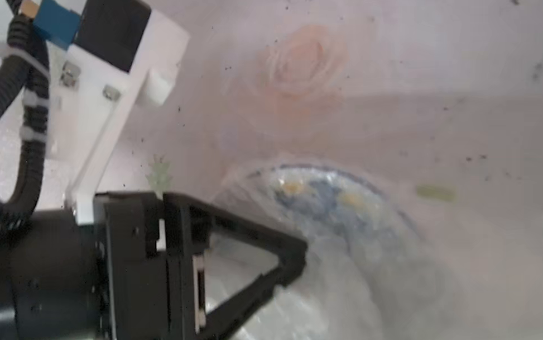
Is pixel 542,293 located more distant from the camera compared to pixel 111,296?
yep
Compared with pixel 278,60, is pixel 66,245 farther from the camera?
nope
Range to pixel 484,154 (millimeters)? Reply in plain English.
I'd estimate 207 millimetres.
